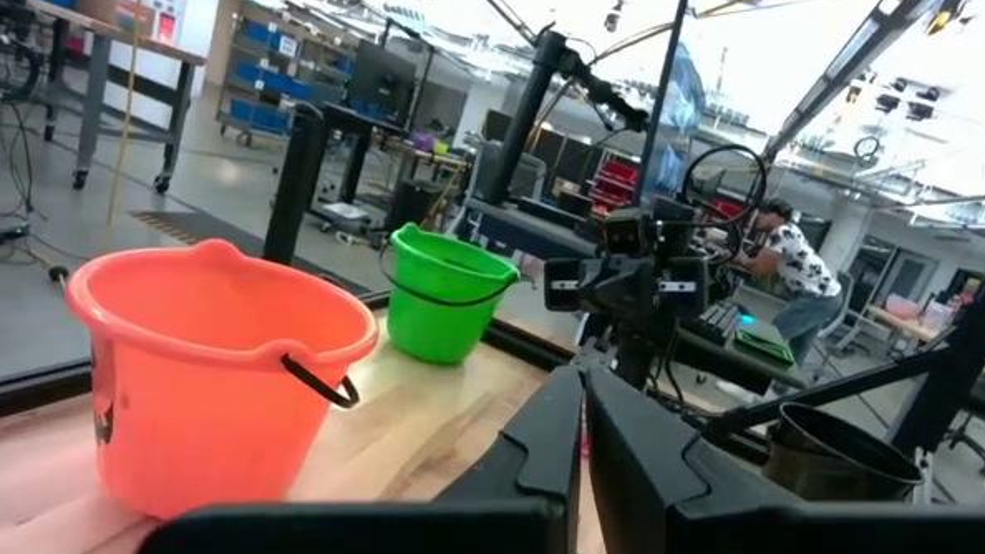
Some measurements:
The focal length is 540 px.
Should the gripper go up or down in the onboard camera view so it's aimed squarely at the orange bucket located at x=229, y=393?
down
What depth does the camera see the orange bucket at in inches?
11.0
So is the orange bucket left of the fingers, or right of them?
left
